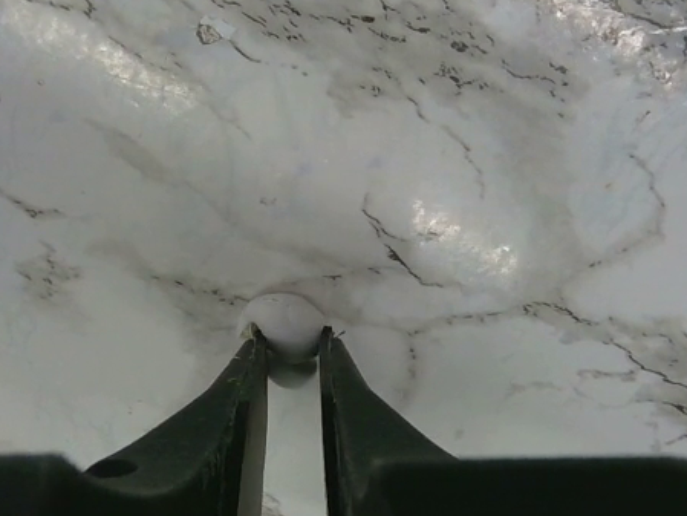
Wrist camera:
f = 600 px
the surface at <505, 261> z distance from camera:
14.7 centimetres
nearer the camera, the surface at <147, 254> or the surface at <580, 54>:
the surface at <580, 54>
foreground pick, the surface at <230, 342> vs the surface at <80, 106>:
the surface at <80, 106>
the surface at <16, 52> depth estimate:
12.3 centimetres
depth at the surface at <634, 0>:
12.0 centimetres
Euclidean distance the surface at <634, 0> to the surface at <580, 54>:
1.3 centimetres
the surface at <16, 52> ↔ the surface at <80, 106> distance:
1.6 centimetres
